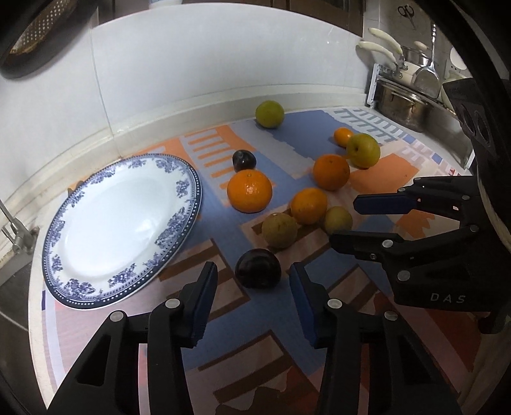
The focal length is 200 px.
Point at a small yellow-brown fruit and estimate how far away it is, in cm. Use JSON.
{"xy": [339, 220], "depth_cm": 14.7}
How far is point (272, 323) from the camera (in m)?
0.115
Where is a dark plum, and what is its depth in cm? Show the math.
Position in the image: (258, 268)
Opposite edges: (234, 268), (281, 268)
Apparent span = 281 - 234 = 47 px
Actual span ~ 3.0 cm
Distance from the camera = focal length * actual span / apparent span = 200 * 3.0 / 47 = 12.8 cm
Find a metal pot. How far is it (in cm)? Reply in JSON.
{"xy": [402, 105], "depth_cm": 38.1}
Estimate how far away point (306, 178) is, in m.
0.217
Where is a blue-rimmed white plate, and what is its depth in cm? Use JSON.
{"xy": [121, 223], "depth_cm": 17.0}
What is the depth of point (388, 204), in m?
0.137
